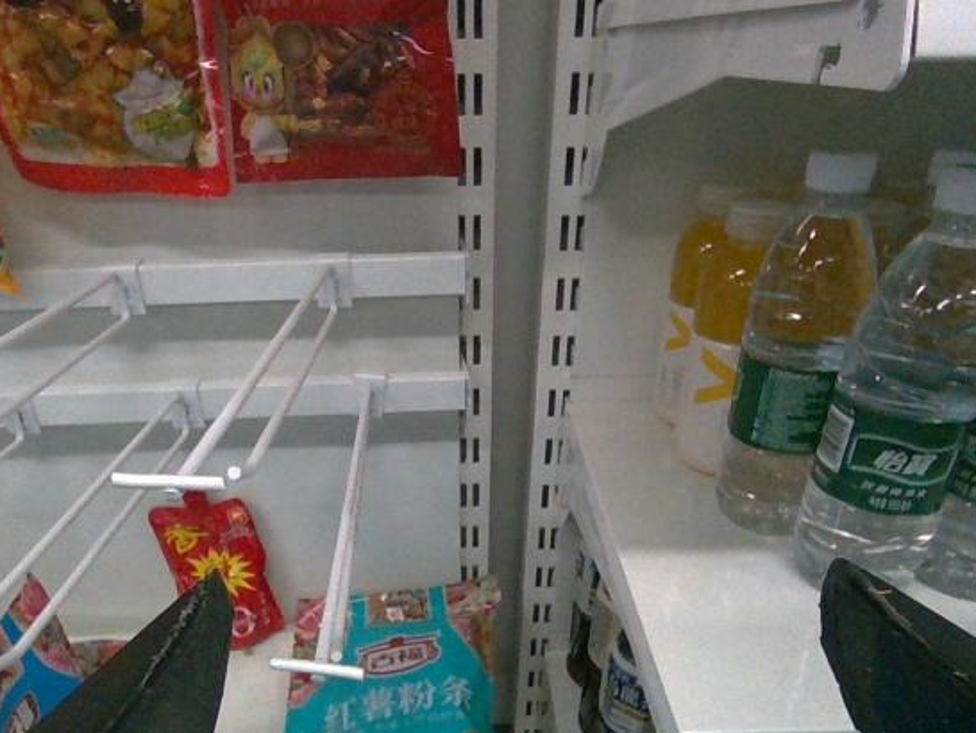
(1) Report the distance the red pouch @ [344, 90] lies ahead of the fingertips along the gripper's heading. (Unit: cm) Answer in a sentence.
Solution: The axial distance from the jaws to the red pouch @ [344, 90] is 40.6 cm.
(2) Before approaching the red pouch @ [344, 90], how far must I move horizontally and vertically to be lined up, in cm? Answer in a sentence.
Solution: For a straight-on approach to the red pouch @ [344, 90], shift the end effector 7.3 cm to the left and 3.4 cm up.
